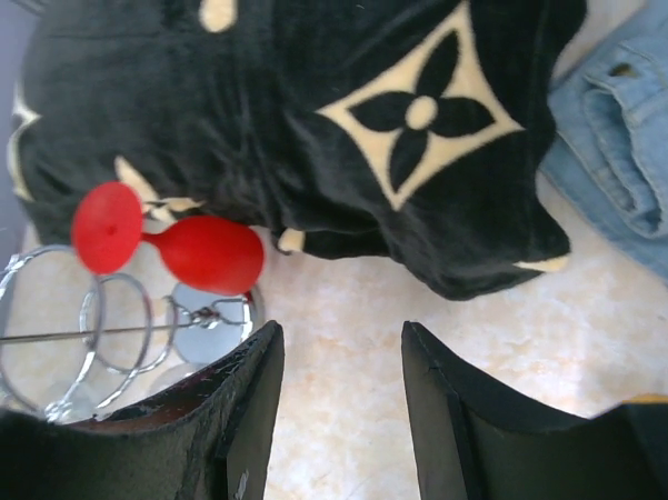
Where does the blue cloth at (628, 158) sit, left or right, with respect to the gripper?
right
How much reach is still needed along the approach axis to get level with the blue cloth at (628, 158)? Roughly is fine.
approximately 251 millimeters
